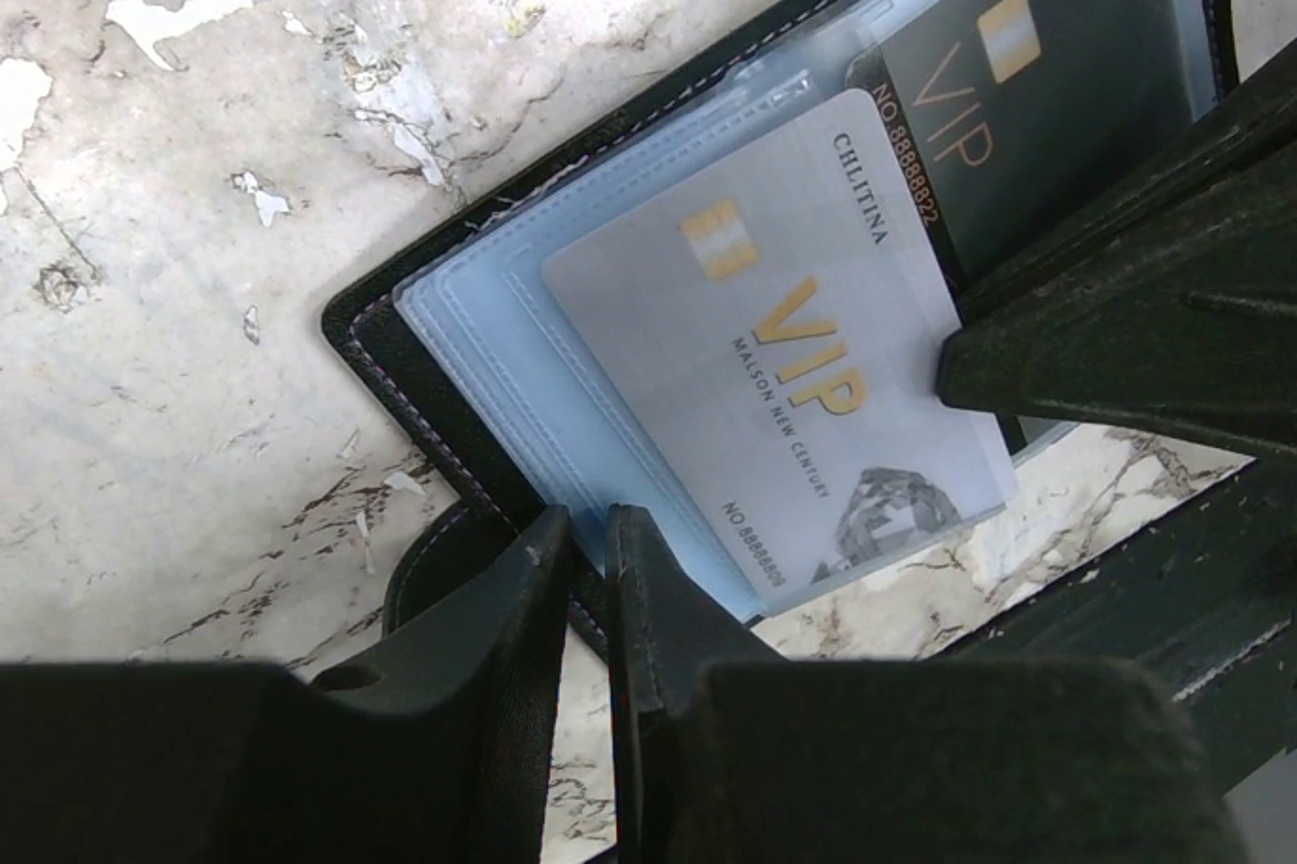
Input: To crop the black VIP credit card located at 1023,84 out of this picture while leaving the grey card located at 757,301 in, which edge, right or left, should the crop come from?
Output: Right
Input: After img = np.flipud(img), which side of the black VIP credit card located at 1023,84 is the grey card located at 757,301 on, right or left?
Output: Left
